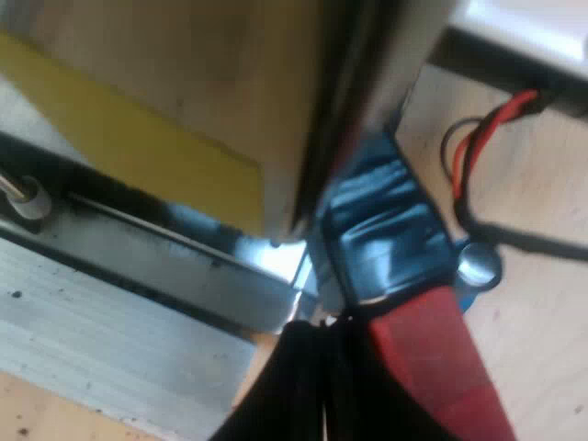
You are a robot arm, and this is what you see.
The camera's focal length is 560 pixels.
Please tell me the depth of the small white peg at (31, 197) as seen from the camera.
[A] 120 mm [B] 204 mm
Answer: B
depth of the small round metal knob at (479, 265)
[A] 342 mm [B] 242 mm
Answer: B
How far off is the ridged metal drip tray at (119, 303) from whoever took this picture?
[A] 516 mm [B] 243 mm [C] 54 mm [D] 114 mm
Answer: B
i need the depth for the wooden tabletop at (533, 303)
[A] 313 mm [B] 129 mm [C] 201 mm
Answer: A
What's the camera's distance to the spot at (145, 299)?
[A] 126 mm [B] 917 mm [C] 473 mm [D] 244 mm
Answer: D
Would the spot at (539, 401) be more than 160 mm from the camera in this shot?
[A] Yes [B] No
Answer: A
